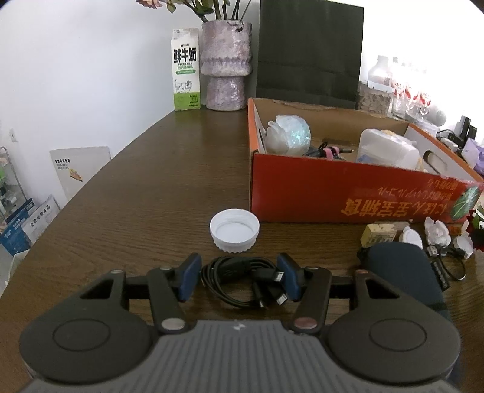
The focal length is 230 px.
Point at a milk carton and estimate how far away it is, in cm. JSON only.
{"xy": [186, 69], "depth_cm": 49.9}
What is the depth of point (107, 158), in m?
0.797
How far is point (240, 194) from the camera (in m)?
0.253
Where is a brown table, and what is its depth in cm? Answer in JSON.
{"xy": [136, 187], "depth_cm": 26.3}
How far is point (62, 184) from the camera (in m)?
0.914
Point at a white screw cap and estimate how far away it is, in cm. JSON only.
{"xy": [234, 234], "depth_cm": 18.0}
